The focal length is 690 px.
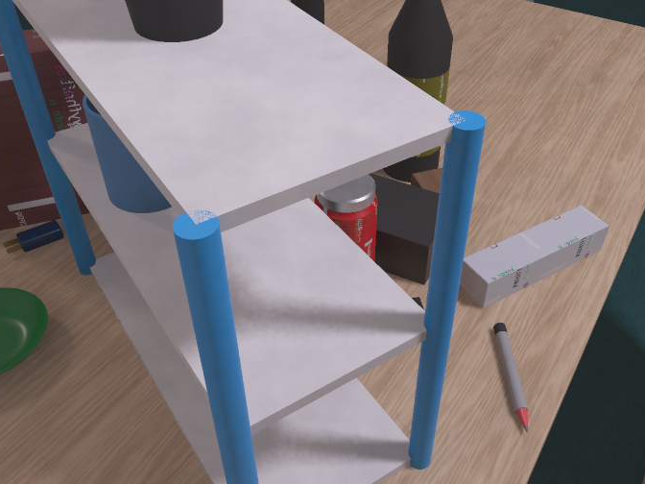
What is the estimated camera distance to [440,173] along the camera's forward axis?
834 millimetres

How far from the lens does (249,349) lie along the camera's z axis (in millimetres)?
467

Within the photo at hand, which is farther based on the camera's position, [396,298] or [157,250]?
[157,250]

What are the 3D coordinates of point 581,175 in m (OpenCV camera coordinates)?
(0.346, -0.089, 0.904)

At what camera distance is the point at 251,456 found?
42.6 cm

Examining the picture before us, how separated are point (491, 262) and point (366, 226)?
161mm

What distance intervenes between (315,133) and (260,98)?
0.048 meters

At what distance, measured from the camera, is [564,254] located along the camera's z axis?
75.0cm

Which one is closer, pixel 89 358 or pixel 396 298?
pixel 396 298

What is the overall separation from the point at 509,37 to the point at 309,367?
0.949 metres

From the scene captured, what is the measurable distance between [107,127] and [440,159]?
20.55 inches

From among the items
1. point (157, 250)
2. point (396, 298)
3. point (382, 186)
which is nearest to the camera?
point (396, 298)

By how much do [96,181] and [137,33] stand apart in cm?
19.6

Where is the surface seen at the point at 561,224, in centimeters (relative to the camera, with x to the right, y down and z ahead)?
(27.2, -2.0, 76.9)

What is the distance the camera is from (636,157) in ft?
3.059

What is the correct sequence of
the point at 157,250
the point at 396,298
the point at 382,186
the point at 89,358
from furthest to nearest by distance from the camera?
the point at 382,186, the point at 89,358, the point at 157,250, the point at 396,298

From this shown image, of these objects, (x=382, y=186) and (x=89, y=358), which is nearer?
(x=89, y=358)

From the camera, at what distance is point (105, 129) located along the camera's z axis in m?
0.527

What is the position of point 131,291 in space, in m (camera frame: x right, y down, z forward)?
(-0.203, 0.053, 0.743)

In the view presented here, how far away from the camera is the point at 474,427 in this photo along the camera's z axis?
61.8 cm

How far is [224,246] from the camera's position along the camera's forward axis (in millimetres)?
545

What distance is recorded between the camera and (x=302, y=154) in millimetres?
347

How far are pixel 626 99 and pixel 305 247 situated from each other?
741 millimetres
